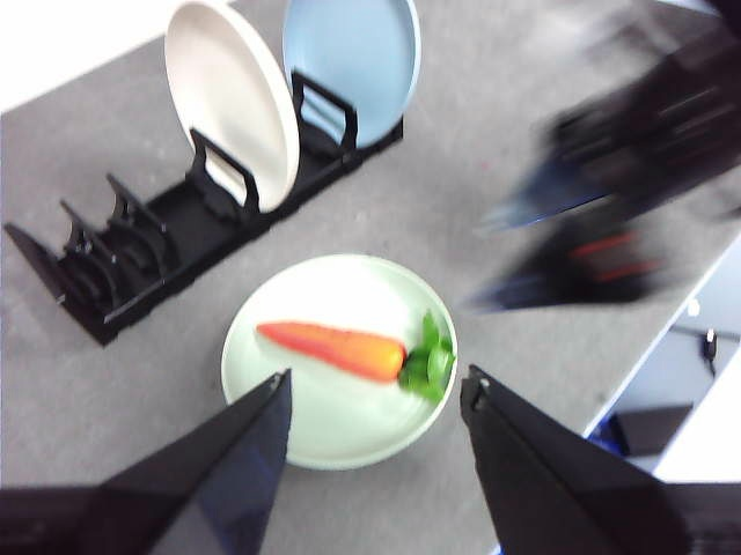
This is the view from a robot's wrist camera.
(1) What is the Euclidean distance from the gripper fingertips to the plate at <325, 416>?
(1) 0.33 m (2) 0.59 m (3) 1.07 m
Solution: 1
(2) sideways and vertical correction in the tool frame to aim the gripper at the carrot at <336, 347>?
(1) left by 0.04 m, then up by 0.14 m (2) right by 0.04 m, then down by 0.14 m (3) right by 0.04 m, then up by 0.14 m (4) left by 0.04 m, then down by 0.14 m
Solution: 4
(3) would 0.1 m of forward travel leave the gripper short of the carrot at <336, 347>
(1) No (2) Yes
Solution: 2
